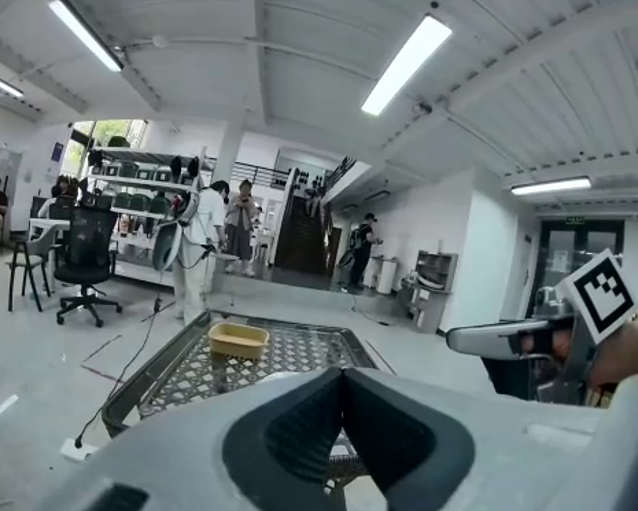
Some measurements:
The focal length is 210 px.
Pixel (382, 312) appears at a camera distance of 141.6in.
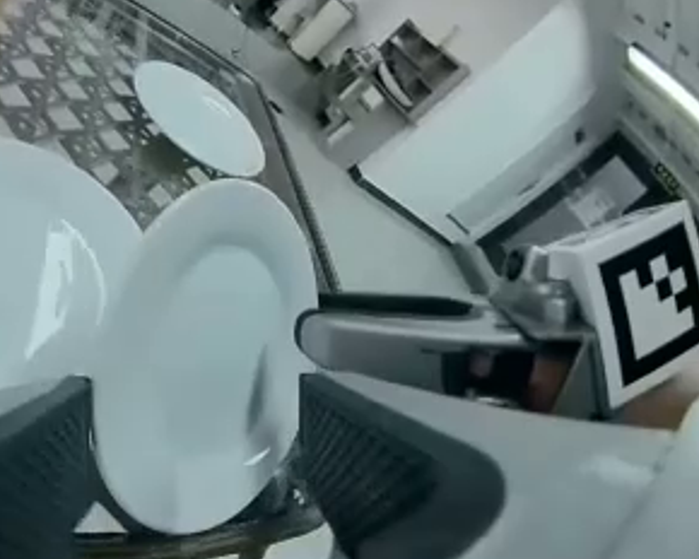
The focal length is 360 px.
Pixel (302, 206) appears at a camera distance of 15.6in.
